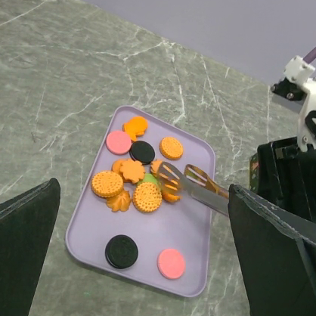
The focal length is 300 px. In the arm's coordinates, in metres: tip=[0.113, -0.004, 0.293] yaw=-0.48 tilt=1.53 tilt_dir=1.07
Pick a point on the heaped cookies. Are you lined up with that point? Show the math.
Heaped cookies: at (133, 170)
Going straight down, the gripper lands at: (47, 295)
Offset right in the image ~ 0.089 m
Offset up in the image ~ 0.192 m
Image right, in the arm's axes = (cos(yaw), sin(yaw)) = (cos(-0.48), sin(-0.48)) = (0.887, -0.462)
Image up, in the arm's axes = (-sin(yaw), cos(yaw)) = (0.462, 0.887)
Move = offset right * image right + offset up * image up = 0.089 * (0.887, -0.462) + 0.192 * (0.462, 0.887) = (0.168, 0.129) m
Target = tip + move = (0.113, -0.004) + (0.168, 0.129) = (0.281, 0.125) m
Distance to move = sqrt(0.168**2 + 0.129**2) = 0.212 m
Lined up (within 0.02 m)? 0.212 >= 0.02, so no
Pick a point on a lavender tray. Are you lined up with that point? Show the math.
Lavender tray: at (87, 228)
Going straight down, the gripper lands at: (47, 295)
Offset right in the image ~ 0.035 m
Offset up in the image ~ 0.093 m
Image right, in the arm's axes = (cos(yaw), sin(yaw)) = (cos(-0.48), sin(-0.48)) = (0.887, -0.462)
Image up, in the arm's axes = (-sin(yaw), cos(yaw)) = (0.462, 0.887)
Move = offset right * image right + offset up * image up = 0.035 * (0.887, -0.462) + 0.093 * (0.462, 0.887) = (0.074, 0.066) m
Target = tip + move = (0.113, -0.004) + (0.074, 0.066) = (0.187, 0.062) m
Distance to move = sqrt(0.074**2 + 0.066**2) = 0.099 m
Lined up (within 0.02 m)? 0.099 >= 0.02, so no
